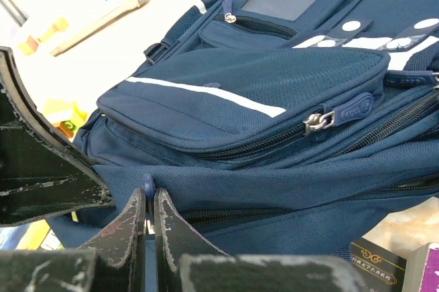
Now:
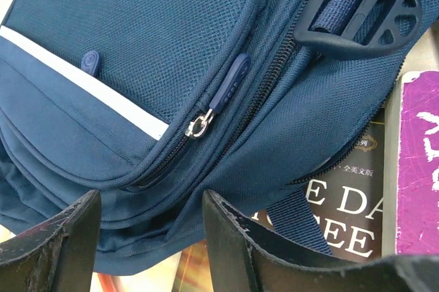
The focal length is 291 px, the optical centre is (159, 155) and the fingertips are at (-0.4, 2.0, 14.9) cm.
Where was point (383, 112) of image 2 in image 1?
[405, 262]
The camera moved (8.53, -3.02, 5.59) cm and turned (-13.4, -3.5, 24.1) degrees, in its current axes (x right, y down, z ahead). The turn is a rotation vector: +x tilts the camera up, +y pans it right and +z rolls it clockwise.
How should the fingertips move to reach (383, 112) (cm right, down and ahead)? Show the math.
Match in image 1: (405, 262)
Lens distortion: small
Corrected for the turn = (405, 262) rotated by (13.4, 3.5, -24.1) degrees = (442, 80)
Parallax in x = 442 - 383 = 59 px
Pixels from centre = 442 - 159 = 283 px
Depth = (focal length · move right - pixels from centre · move ahead) / parallax = (291 · 8.53 - 283 · 5.59) / 59 = (2482.23 - 1581.97) / 59 = 900.26 / 59 = 15.3 cm
Right of the camera ≈ 12.0 cm
Down from the camera ≈ -2.3 cm
Offset = (right, down, depth) - fingertips = (12.0, -2.3, 15.3) - (-0.4, 2.0, 14.9) = (12.4, -4.3, 0.4) cm
If I closed now, would that point be between the fingertips? no
